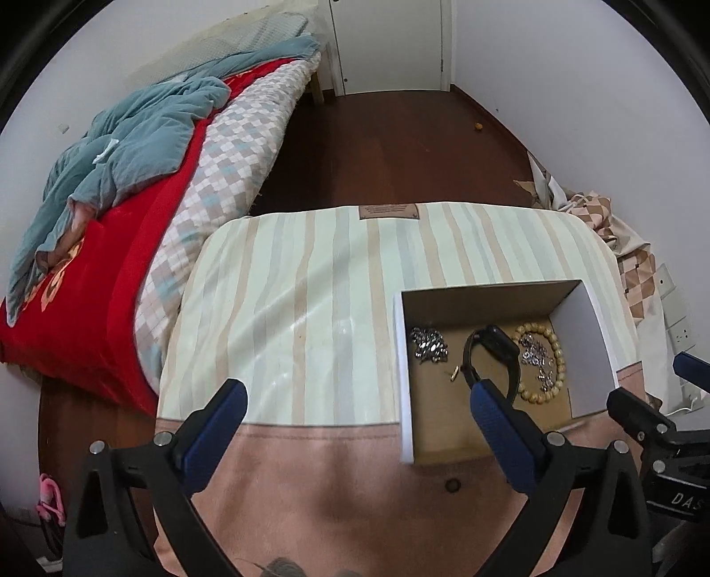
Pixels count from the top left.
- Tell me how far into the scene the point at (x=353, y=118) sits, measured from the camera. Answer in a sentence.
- It's about 143.4cm away.
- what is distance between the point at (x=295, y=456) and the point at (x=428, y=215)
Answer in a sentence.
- My estimate is 30.8cm.
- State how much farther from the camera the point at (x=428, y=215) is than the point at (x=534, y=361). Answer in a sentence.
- It's 10.2cm farther away.
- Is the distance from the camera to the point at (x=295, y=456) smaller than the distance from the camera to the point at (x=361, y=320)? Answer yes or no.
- Yes
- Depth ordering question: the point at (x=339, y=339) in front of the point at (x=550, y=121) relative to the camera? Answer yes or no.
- Yes
